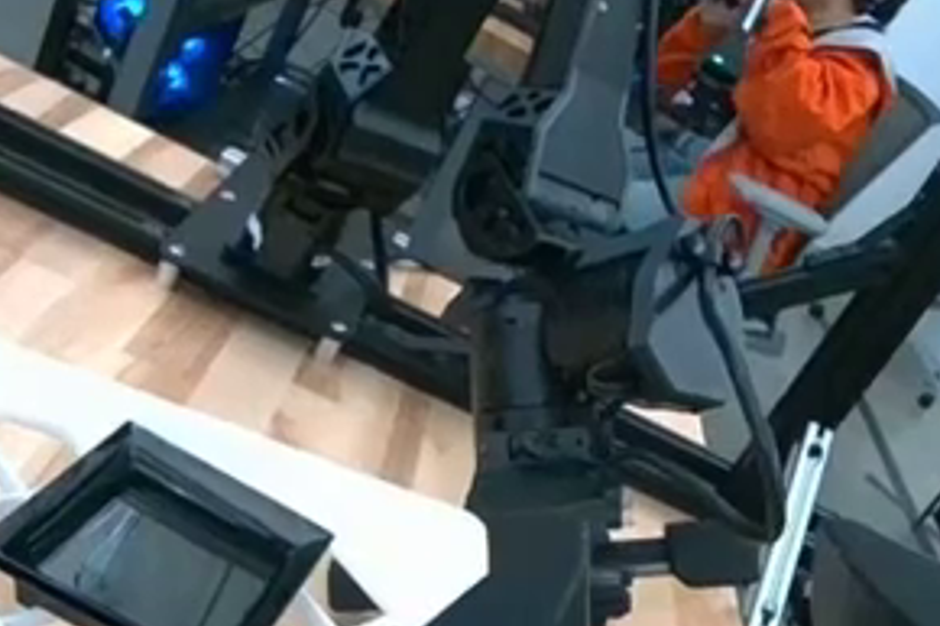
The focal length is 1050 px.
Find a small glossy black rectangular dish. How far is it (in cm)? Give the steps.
Position in the image: (147, 546)
Edges: (39, 492), (275, 622)
Span in the image = √((275 - 39)² + (622 - 492)²) = 269 px
True span ≈ 6.3 cm
Distance from the camera = focal length · true span / span in the image = 1050 · 6.3 / 269 = 24.6 cm
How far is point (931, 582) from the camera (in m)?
0.089
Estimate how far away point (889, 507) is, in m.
3.323
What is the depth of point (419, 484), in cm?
61.8
